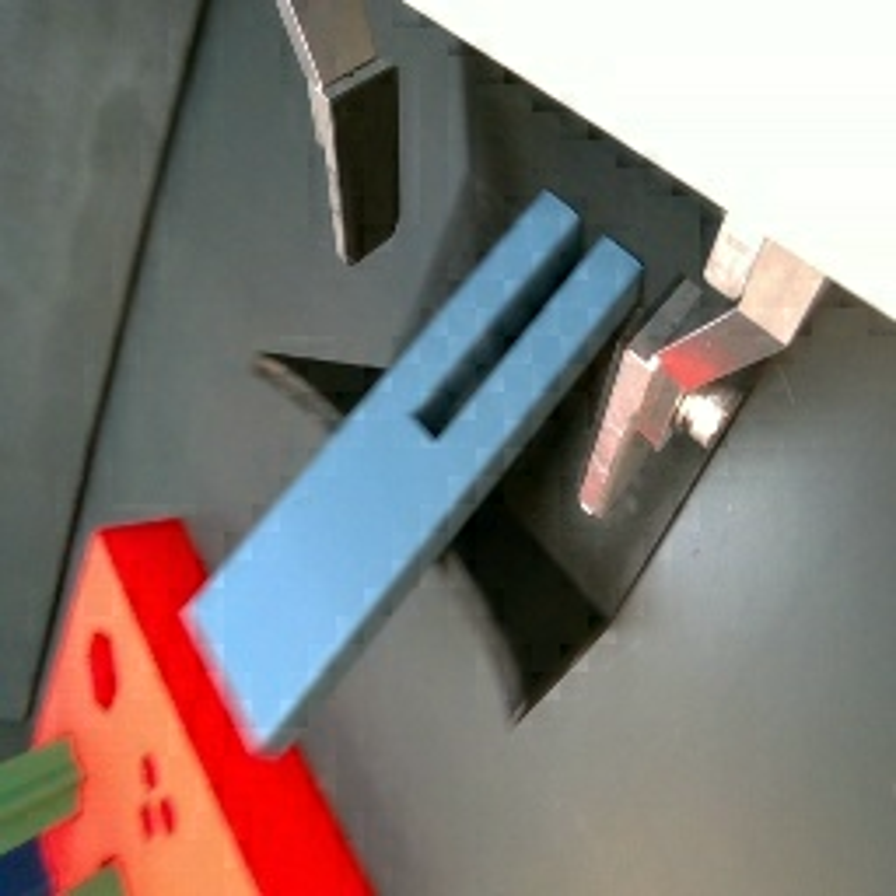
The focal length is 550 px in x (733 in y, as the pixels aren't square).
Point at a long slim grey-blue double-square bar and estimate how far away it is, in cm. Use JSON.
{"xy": [295, 603], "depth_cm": 15.0}
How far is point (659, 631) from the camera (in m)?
0.186
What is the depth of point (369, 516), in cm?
15.5
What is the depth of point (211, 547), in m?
0.326
